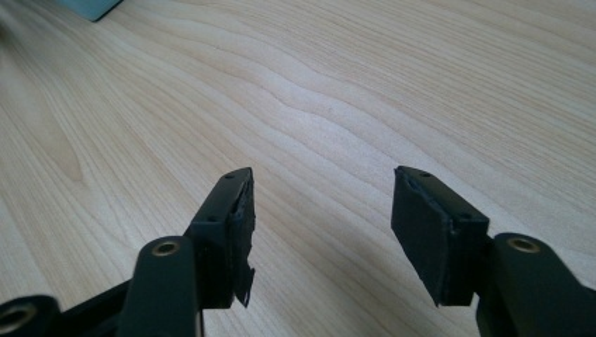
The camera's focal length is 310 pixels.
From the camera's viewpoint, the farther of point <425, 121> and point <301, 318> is point <425, 121>.
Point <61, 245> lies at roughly 6.0 inches from the camera.
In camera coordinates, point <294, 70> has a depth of 7.0 inches.
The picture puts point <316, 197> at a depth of 5.6 inches.
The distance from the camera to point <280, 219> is 5.5 inches.
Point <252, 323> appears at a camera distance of 4.8 inches.
